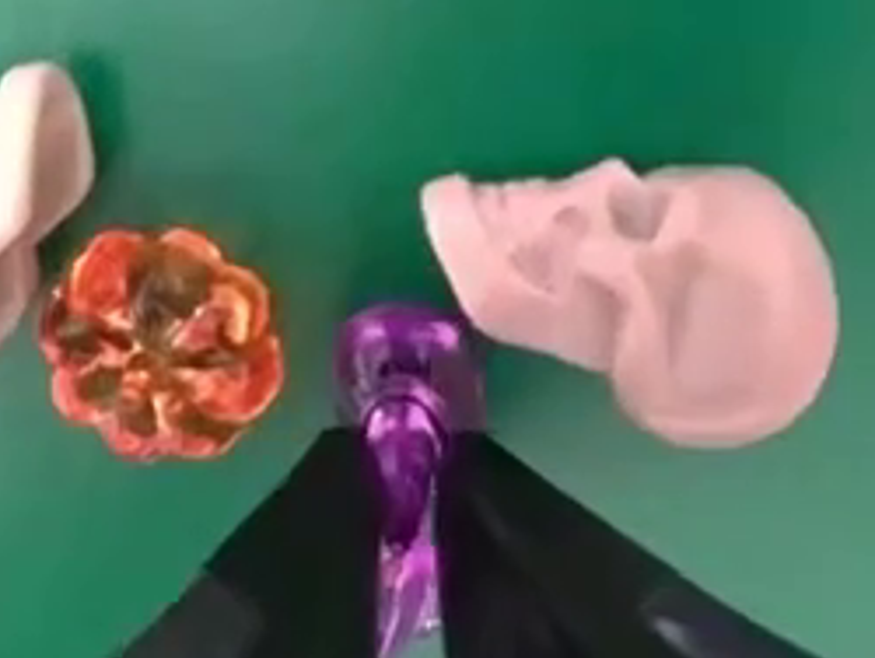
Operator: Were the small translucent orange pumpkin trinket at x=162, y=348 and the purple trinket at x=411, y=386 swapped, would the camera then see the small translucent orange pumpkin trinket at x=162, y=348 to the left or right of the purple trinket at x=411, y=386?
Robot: right
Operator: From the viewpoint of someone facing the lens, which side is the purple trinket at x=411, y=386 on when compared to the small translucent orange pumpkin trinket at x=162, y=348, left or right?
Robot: left
